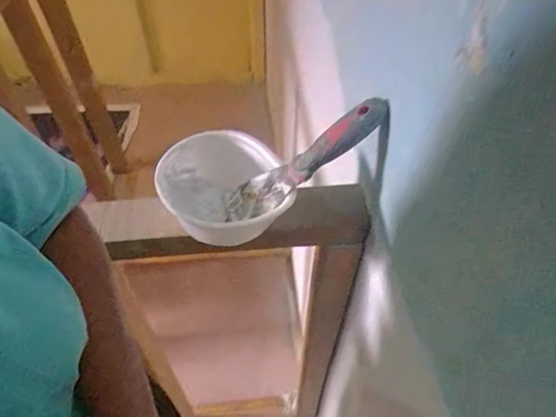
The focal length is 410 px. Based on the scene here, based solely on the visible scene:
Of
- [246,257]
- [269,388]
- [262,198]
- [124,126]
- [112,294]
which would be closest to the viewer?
[112,294]

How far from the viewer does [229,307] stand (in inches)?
56.42

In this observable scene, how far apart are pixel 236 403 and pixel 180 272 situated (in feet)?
1.69

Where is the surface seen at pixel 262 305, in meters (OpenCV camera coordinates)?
(-0.054, 0.336, 1.406)

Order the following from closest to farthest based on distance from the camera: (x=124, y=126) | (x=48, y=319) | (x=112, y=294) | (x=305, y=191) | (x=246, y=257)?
(x=48, y=319)
(x=112, y=294)
(x=305, y=191)
(x=246, y=257)
(x=124, y=126)

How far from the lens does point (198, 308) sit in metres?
1.45

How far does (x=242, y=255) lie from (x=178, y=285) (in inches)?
10.19

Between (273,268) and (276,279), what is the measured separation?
0.125 feet

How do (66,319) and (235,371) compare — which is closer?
(66,319)

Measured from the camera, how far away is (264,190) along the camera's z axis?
42.3 centimetres

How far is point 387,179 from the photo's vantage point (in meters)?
0.67

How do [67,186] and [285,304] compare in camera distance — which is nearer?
[67,186]

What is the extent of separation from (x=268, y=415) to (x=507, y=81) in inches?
42.96

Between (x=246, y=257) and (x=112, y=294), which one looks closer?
(x=112, y=294)

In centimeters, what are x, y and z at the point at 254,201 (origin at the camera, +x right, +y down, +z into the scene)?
(-2.5, -0.8, 42.8)

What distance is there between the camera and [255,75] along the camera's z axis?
7.443 feet

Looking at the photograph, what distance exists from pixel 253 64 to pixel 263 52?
0.15m

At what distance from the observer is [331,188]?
49.5cm

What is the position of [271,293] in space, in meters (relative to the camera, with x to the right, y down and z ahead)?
(-0.021, 0.293, 1.404)

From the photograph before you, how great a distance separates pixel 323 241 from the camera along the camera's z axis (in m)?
0.52

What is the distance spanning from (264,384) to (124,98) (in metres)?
1.48

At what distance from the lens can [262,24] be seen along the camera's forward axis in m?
1.91

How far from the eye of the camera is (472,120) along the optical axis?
0.46 metres
